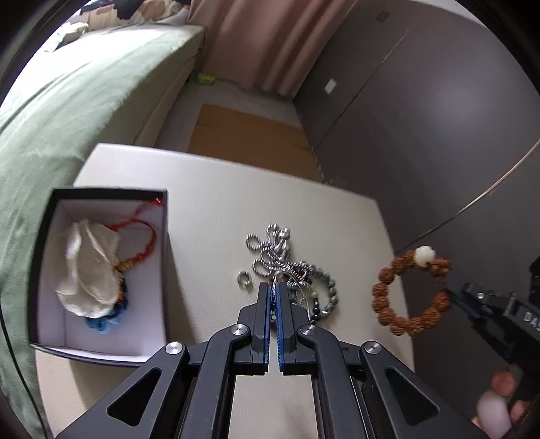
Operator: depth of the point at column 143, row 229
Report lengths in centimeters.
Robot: 15.7 centimeters.
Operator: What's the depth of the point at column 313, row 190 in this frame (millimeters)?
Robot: Depth: 277 millimeters.
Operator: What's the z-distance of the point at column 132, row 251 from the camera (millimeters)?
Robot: The depth is 147 millimeters.
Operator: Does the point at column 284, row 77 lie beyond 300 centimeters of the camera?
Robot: No.
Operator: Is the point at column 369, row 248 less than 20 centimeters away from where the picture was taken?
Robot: No.
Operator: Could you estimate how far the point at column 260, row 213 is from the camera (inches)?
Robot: Roughly 8.8 inches.
